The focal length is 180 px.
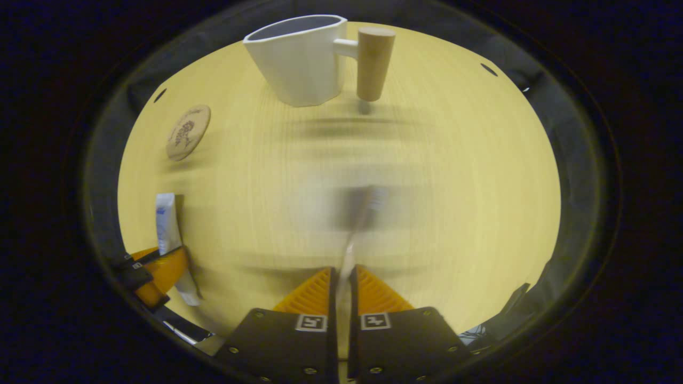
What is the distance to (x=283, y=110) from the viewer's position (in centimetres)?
15.2

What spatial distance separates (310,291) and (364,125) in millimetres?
168

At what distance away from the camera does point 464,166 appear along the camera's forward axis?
0.492ft

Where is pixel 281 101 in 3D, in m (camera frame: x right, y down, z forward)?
(-0.065, -0.116, 0.148)

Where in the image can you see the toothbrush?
(358, 223)

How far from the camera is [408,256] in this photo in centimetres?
14.3

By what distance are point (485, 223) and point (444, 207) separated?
0.07 meters

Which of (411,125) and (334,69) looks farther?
(411,125)

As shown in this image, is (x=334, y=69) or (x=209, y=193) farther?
(x=209, y=193)

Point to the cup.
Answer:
[299, 58]

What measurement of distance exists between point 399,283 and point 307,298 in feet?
0.32

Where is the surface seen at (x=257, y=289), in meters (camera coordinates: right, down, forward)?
(-0.090, 0.112, 0.138)

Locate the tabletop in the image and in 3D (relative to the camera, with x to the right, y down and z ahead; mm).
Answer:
(453, 187), at (114, -10, 148)

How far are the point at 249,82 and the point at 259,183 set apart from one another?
16.7cm

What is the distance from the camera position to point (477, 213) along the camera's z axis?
5.78 inches

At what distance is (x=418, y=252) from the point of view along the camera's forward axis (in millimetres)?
143

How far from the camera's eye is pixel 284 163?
148 mm

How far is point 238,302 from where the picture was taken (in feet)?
0.45

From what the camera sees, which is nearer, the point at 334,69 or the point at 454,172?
the point at 334,69

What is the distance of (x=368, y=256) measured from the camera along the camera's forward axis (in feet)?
0.47
